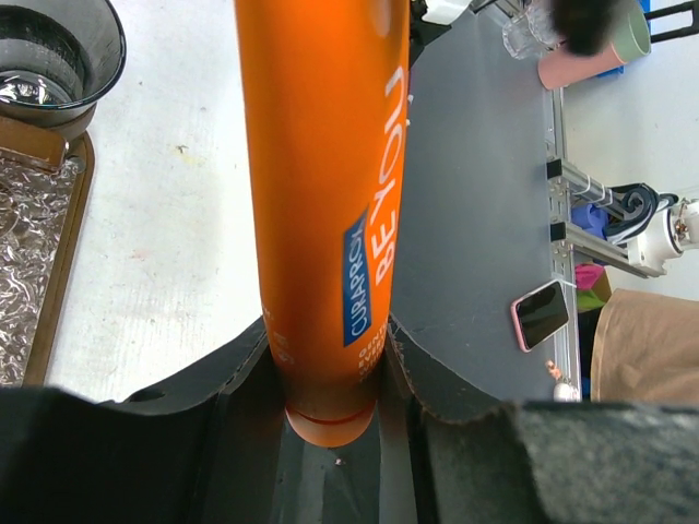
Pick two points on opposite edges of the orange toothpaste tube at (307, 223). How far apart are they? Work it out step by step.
Physical size ~ 2.8 cm
Edges: (255, 223), (398, 223)
Size in pixels = 398 - 255 = 143 px
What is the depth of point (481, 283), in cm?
60.8
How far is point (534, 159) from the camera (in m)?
0.753
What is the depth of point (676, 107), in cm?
181.5
